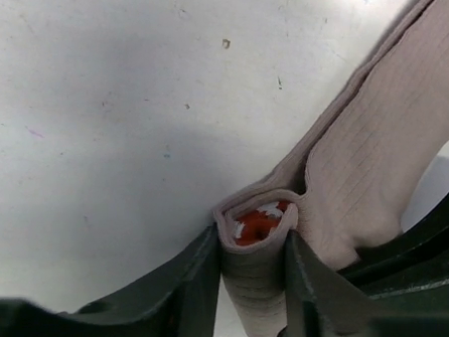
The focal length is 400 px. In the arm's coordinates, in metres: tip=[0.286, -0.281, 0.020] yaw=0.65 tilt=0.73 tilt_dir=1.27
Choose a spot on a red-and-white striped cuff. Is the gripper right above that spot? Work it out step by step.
Red-and-white striped cuff: at (262, 222)
Spot straight below the gripper: (252, 236)
Error right in the picture ≈ 0.004 m
Error up in the picture ≈ 0.004 m
Picture right, in the arm's axes = (cos(yaw), sin(yaw)) = (cos(0.65), sin(0.65)) = (0.796, 0.605)
Picture up, in the arm's axes = (-sin(yaw), cos(yaw)) = (-0.605, 0.796)
Move = error right × picture right + error up × picture up = 0.004 × (0.796, 0.605) + 0.004 × (-0.605, 0.796) = (0.001, 0.006) m
Goal = tip + move = (0.286, -0.281) + (0.001, 0.006) = (0.287, -0.275) m
Length of the move = √(0.001² + 0.006²) = 0.006 m
Lined up (within 0.02 m)? 0.006 < 0.02, so yes
